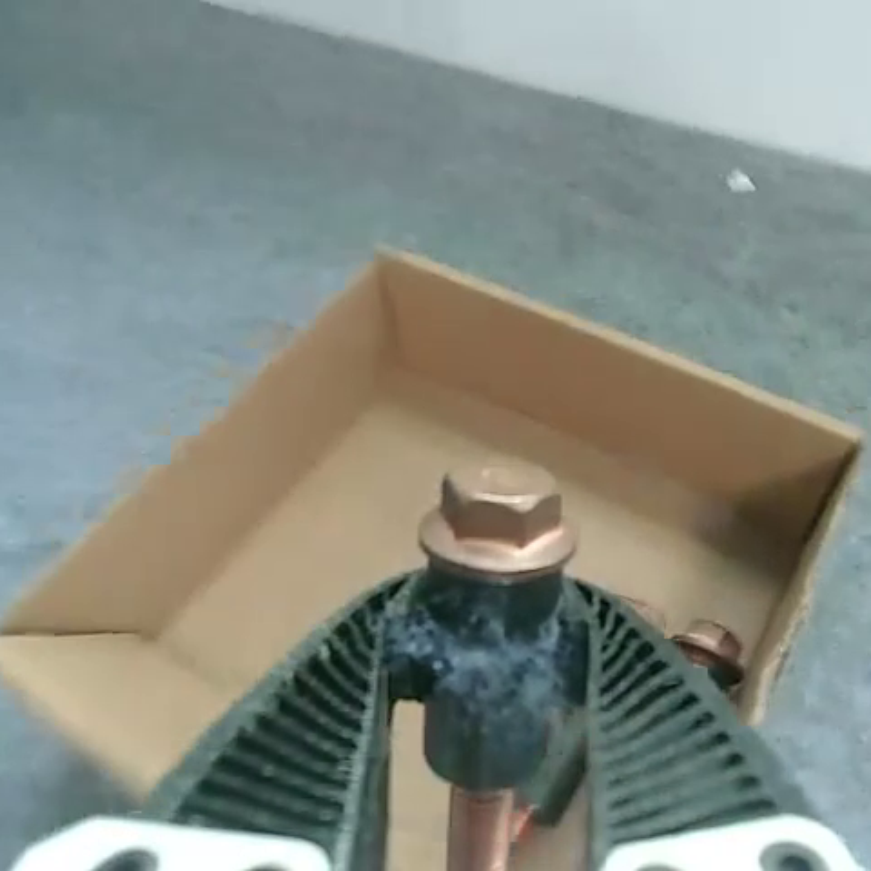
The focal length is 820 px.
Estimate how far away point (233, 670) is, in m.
0.224
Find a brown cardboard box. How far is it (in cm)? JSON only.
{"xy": [703, 481], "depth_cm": 24.6}
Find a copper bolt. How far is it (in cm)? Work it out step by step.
Location: (496, 525)
Opposite edges: (440, 505), (576, 535)
Size in pixels = sqrt((576 - 440)^2 + (535 - 505)^2) = 139 px
True size: about 1.8 cm
Depth = focal length * true size / size in pixels = 820 * 1.8 / 139 = 10.6 cm
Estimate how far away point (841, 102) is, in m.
0.338
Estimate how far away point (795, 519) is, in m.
0.236
